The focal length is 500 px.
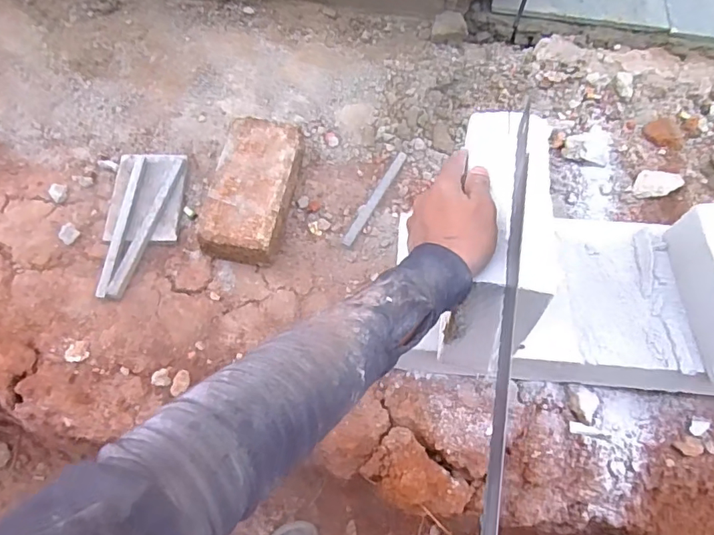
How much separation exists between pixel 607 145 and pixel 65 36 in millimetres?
914

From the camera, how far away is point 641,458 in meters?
0.63

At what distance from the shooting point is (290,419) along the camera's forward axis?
0.29 m

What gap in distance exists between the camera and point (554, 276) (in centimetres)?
62.3

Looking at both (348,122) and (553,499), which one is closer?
(553,499)

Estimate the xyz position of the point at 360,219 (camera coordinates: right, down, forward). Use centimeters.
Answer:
(0.5, -7.2, 75.4)

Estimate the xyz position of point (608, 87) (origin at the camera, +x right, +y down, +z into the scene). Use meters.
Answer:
(0.412, -0.294, 0.823)

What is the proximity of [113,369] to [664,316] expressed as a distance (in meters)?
0.68

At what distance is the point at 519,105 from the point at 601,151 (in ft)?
0.49

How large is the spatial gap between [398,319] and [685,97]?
77.6 cm

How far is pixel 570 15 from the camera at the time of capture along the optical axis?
0.85 metres

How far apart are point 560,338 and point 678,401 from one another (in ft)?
0.66

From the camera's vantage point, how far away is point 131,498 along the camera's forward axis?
0.22 meters

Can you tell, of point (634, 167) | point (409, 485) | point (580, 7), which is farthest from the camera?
point (580, 7)

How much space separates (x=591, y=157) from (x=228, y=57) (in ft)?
2.01

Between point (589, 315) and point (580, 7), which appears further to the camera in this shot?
point (580, 7)

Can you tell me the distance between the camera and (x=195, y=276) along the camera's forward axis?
27.71 inches

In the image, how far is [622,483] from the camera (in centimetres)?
63.7

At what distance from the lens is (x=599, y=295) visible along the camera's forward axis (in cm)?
60.8

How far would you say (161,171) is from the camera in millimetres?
753

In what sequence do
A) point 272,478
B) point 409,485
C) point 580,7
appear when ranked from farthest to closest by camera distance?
1. point 580,7
2. point 409,485
3. point 272,478

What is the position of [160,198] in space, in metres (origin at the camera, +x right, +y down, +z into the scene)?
(-0.282, -0.099, 0.731)

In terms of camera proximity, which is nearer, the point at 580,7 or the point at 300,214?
the point at 300,214
